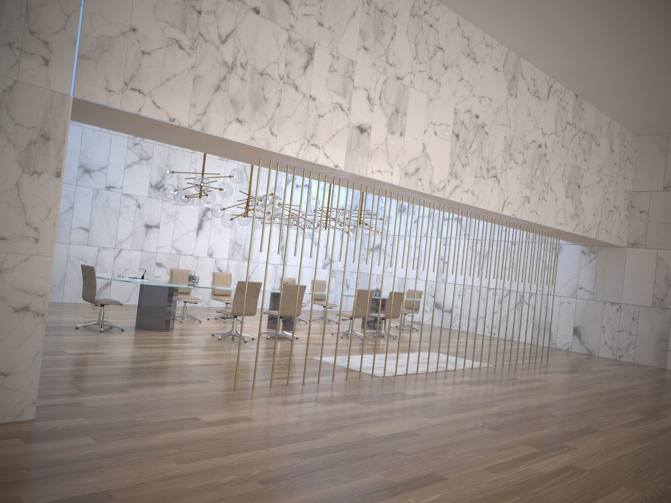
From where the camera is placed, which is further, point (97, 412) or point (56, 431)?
point (97, 412)

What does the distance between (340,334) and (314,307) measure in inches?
211

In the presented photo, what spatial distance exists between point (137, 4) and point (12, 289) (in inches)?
98.1

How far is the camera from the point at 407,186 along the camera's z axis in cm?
740

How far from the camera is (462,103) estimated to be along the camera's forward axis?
26.7 feet

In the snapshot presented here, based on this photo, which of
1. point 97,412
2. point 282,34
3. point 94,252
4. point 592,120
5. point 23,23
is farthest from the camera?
point 94,252

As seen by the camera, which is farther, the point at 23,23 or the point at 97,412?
the point at 97,412

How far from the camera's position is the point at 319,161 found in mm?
6320

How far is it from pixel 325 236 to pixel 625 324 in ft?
27.6

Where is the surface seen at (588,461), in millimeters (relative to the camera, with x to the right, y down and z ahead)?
(2135, 1775, 4911)

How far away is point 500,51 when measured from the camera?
28.7 feet

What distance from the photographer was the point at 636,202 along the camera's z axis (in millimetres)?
12838

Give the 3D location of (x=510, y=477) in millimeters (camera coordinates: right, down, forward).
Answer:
(1296, 1669, 4297)

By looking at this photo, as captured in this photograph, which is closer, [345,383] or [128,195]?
[345,383]

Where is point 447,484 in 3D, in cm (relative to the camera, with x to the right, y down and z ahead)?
(77, 161, 401)

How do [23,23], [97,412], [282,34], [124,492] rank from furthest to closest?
1. [282,34]
2. [97,412]
3. [23,23]
4. [124,492]

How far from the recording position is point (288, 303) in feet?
33.6

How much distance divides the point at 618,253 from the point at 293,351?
8151 mm

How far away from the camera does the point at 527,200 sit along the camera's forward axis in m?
9.60

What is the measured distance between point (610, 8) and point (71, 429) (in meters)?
7.57

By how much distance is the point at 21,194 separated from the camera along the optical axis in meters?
4.28

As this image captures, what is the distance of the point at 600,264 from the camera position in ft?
43.5

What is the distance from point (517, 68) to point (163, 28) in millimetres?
6100
